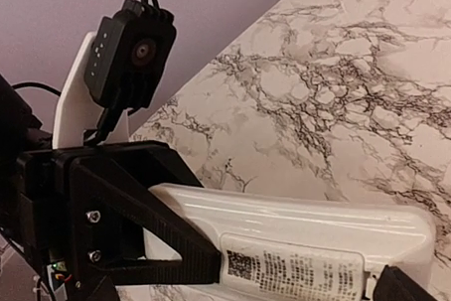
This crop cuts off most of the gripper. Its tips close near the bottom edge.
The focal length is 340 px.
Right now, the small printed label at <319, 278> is 27 mm from the gripper tips.
